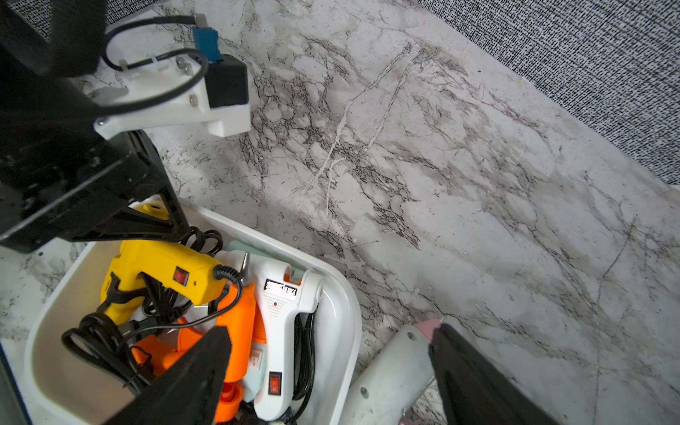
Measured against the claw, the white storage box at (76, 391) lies left.
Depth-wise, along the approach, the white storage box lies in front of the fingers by four centimetres.
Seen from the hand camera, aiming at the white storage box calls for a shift down.
